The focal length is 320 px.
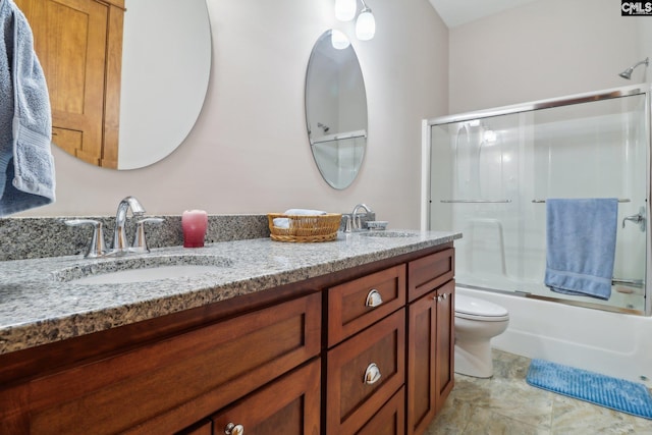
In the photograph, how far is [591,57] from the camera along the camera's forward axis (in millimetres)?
2393

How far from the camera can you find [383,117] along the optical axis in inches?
81.4

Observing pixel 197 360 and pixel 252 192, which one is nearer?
pixel 197 360

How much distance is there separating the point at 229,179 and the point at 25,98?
69cm

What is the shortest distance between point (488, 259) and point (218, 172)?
2.36 metres

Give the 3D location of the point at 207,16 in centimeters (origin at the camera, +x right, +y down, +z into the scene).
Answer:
(-39, -66, 106)

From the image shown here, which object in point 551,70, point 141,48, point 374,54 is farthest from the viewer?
point 551,70

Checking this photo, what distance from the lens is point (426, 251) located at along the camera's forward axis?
1.21m

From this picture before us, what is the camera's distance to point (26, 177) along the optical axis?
17.9 inches

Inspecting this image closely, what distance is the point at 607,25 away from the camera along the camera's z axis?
233 centimetres

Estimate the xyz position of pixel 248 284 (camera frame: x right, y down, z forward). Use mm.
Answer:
(-126, 109, 517)

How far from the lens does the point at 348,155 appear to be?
1765 millimetres

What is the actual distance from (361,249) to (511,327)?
183 centimetres

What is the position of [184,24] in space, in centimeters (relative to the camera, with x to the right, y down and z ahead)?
(-45, -61, 101)

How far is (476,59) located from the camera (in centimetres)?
289

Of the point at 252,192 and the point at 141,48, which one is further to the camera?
the point at 252,192

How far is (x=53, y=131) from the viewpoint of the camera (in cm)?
76

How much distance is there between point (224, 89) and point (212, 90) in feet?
0.17

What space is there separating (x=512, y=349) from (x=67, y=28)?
2.69 metres

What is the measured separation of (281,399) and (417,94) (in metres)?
2.40

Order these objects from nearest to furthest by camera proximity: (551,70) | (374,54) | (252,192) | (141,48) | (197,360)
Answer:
1. (197,360)
2. (141,48)
3. (252,192)
4. (374,54)
5. (551,70)

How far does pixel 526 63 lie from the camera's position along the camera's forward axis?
2.66 meters

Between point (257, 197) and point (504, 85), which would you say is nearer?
point (257, 197)
